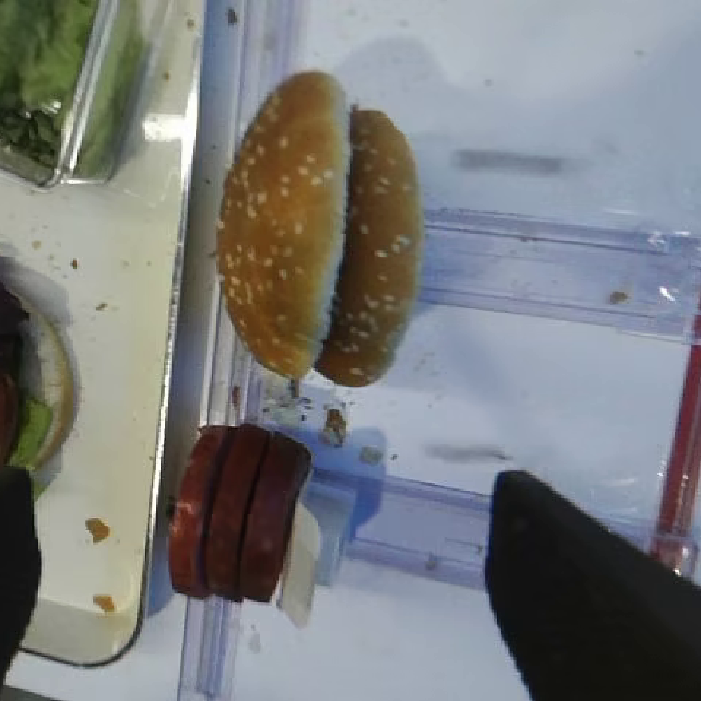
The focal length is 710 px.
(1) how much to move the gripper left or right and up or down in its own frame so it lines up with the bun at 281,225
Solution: 0.005 m to the right and 0.030 m up
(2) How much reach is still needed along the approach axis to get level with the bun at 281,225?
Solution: ~0.090 m
